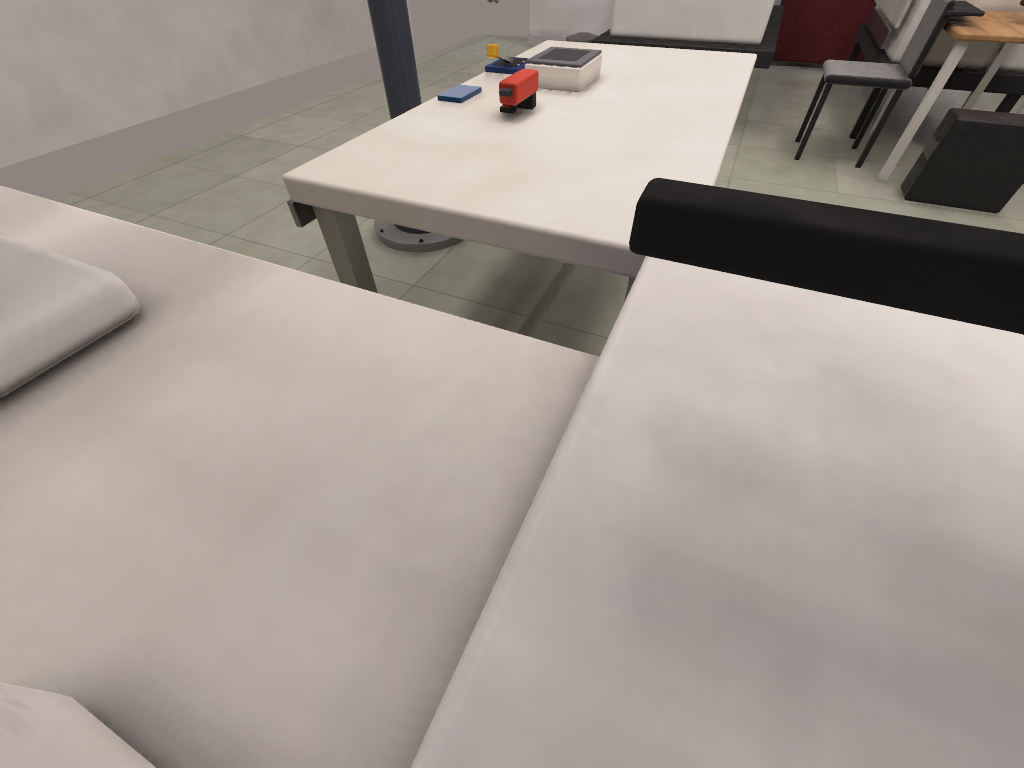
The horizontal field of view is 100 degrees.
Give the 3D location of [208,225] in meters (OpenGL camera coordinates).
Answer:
(-1.699, 0.887, -2.414)

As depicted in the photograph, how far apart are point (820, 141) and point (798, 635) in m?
4.05

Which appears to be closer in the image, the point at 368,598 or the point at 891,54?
the point at 368,598

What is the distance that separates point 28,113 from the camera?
3.09m

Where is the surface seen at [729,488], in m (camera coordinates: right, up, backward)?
(0.136, -0.065, -0.269)

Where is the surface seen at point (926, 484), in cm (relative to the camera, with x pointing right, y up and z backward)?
(25.8, -6.3, -26.8)

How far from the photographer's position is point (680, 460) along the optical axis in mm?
283

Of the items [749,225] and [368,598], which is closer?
[749,225]

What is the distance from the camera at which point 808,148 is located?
9.962ft

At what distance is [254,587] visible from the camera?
11.46 inches

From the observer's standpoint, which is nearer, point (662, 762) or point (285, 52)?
point (662, 762)

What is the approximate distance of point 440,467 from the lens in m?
0.35

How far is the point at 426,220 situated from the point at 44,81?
171.50 inches

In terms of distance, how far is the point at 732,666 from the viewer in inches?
8.09

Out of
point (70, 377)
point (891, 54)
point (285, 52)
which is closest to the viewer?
point (70, 377)

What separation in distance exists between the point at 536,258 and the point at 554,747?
2.09 m

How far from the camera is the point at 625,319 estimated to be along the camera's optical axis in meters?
0.38

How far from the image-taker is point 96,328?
45.3 centimetres

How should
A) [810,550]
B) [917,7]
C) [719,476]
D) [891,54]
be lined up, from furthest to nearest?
[891,54] > [917,7] > [719,476] > [810,550]

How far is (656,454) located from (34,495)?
47.9 cm

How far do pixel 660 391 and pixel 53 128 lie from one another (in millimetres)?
4960

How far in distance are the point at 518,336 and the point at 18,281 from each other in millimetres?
514

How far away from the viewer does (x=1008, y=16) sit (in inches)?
94.17
